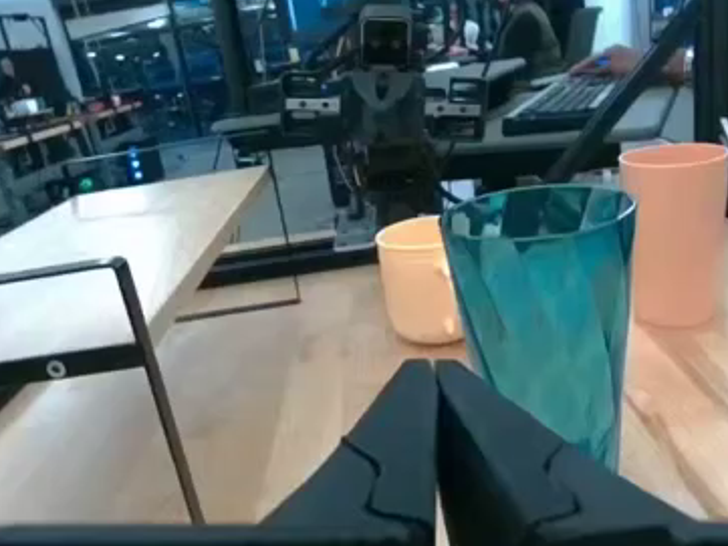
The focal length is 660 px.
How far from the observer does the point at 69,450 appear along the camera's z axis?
18.78 inches

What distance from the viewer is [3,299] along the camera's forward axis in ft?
1.12

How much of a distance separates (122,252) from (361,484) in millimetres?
364

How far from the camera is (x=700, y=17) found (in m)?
0.67

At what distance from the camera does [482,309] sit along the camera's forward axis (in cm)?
28.9

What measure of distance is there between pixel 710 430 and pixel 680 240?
155 mm

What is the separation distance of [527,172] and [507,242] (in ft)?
2.54

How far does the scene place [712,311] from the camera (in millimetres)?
509

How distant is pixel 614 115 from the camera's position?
703mm

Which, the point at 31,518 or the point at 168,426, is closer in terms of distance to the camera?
the point at 168,426

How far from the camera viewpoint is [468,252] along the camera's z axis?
0.924ft

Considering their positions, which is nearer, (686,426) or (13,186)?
(686,426)

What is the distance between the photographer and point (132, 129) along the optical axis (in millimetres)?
4314

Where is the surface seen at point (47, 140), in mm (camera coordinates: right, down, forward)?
(-2075, -874, 4309)

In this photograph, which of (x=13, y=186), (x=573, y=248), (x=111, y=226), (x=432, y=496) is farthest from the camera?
(x=13, y=186)

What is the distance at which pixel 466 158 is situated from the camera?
1026mm

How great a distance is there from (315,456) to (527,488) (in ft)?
1.21

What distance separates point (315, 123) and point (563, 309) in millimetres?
371

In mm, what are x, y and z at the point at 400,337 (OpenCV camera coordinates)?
(32, 56, 564)

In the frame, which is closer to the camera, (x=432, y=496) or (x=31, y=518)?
(x=432, y=496)

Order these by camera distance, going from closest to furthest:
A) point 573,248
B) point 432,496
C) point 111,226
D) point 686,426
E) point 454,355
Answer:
1. point 432,496
2. point 573,248
3. point 686,426
4. point 111,226
5. point 454,355

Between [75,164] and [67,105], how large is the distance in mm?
382

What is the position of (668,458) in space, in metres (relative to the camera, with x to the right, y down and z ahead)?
(0.170, 0.103, 0.357)
